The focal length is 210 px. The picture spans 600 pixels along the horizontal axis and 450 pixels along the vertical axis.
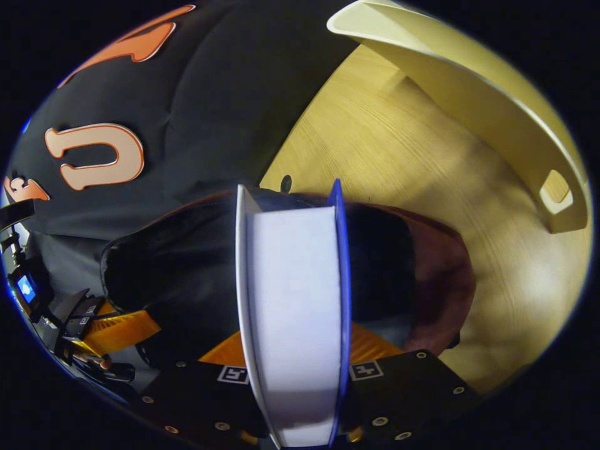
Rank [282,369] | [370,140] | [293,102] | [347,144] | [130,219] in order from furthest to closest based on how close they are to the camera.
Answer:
[130,219], [293,102], [347,144], [370,140], [282,369]

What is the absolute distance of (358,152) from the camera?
0.32m

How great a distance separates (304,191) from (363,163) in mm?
177

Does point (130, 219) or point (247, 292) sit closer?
point (247, 292)

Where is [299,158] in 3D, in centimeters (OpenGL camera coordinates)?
(-0.1, 18.9, -48.1)

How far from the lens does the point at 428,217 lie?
0.22 metres

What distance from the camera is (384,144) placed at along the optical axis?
273 mm

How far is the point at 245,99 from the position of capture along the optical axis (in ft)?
1.15

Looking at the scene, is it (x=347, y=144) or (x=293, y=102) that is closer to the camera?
(x=347, y=144)

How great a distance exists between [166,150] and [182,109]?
0.14m

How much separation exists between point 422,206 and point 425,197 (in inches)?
0.55

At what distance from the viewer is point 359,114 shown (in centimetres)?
31.1

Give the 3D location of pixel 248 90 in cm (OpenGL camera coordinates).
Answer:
(-10.4, 32.4, -32.8)

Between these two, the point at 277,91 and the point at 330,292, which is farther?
the point at 277,91

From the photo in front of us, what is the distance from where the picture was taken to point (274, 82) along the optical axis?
329 mm

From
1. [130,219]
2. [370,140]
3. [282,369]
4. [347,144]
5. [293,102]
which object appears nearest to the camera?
[282,369]

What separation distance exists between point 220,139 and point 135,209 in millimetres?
430

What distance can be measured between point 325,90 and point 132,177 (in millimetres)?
587

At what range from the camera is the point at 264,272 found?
0.259 ft

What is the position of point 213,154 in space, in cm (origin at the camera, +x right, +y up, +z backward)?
(-22.9, 21.8, -47.6)

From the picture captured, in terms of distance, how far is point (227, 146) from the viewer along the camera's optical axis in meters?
0.47

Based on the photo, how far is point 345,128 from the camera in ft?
1.13

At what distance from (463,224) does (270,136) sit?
1.627 ft
